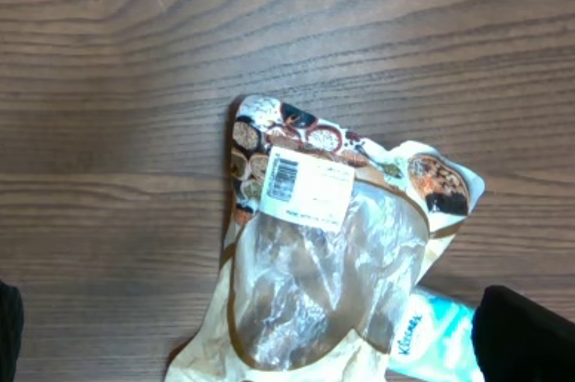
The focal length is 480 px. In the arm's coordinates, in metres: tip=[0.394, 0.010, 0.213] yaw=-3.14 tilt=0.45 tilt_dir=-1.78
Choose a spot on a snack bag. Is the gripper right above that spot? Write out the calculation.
Snack bag: pixel (351, 209)
Where the gripper would land: (208, 183)
Offset right in the picture: about 0.079 m
Offset up in the picture: about -0.009 m
Picture right, in the arm's axes = (cos(yaw), sin(yaw)) = (cos(-3.14), sin(-3.14)) = (-1.000, -0.002)
Picture up, in the arm's axes = (-sin(yaw), cos(yaw)) = (0.002, -1.000)
Move = offset right * picture right + offset up * picture up = 0.079 * (-1.000, -0.002) + (-0.009) * (0.002, -1.000) = (-0.079, 0.009) m
Goal = tip + move = (0.394, 0.010) + (-0.079, 0.009) = (0.315, 0.019) m
Length of the move = sqrt((-0.079)^2 + 0.009^2) = 0.080 m
Lined up (within 0.02 m)? 0.080 >= 0.02, so no
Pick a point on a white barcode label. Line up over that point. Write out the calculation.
White barcode label: pixel (308, 181)
Where the gripper would land: (208, 183)
Offset right in the picture: about 0.054 m
Offset up in the picture: about 0.007 m
Picture right, in the arm's axes = (cos(yaw), sin(yaw)) = (cos(-3.14), sin(-3.14)) = (-1.000, -0.002)
Picture up, in the arm's axes = (-sin(yaw), cos(yaw)) = (0.002, -1.000)
Move = offset right * picture right + offset up * picture up = 0.054 * (-1.000, -0.002) + 0.007 * (0.002, -1.000) = (-0.054, -0.007) m
Goal = tip + move = (0.394, 0.010) + (-0.054, -0.007) = (0.340, 0.003) m
Length of the move = sqrt((-0.054)^2 + (-0.007)^2) = 0.054 m
Lined up to begin with (within 0.02 m)? 0.054 >= 0.02, so no
